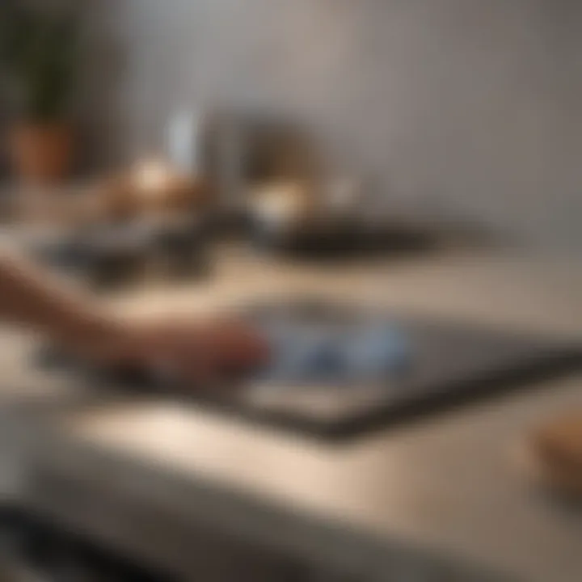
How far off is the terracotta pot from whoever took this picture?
4.1 m
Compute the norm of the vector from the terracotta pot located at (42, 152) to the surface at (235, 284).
1.1 m
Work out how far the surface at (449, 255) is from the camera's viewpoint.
3.4 m
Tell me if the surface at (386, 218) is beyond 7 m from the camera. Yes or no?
no
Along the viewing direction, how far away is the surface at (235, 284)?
3.2 m
